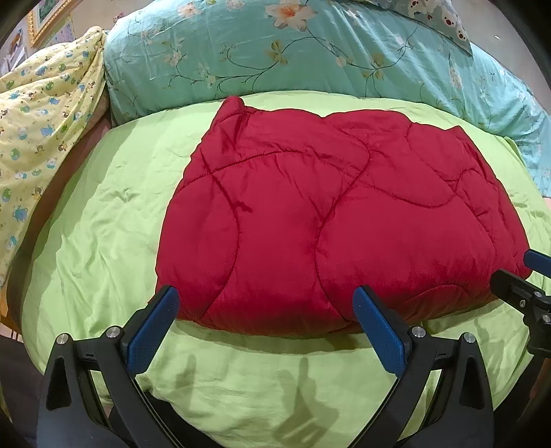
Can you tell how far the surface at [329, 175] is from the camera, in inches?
7.5

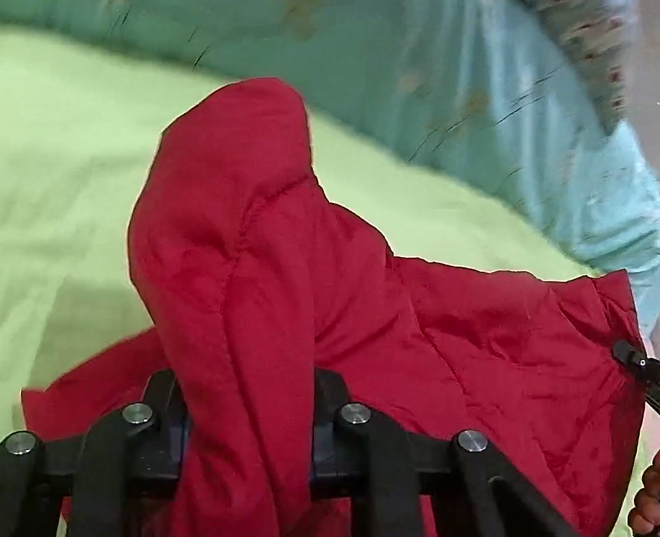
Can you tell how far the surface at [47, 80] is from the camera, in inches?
9.8

